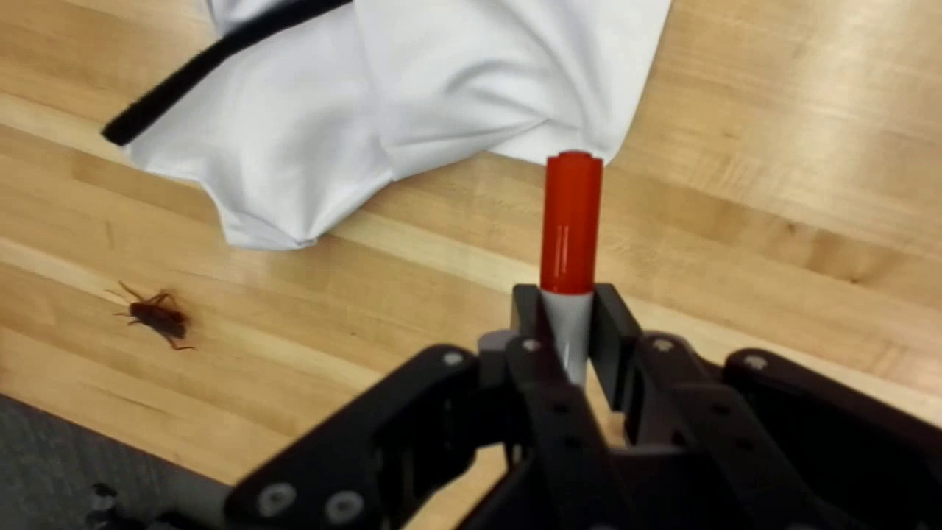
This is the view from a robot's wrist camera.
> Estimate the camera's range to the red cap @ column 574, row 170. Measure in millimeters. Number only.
151
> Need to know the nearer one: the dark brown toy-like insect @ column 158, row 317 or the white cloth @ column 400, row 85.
white cloth
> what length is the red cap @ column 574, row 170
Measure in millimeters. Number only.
40
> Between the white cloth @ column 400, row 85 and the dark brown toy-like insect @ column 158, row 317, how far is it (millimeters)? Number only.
304
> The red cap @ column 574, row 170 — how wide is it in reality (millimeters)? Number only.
15
